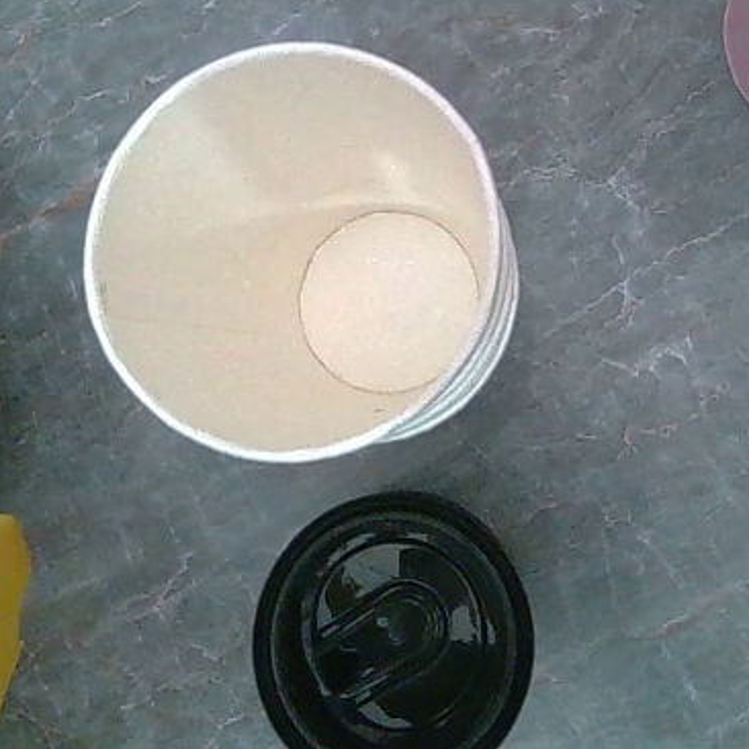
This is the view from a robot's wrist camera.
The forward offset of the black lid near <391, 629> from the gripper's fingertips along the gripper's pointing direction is 5 inches.
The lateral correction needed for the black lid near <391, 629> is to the left.
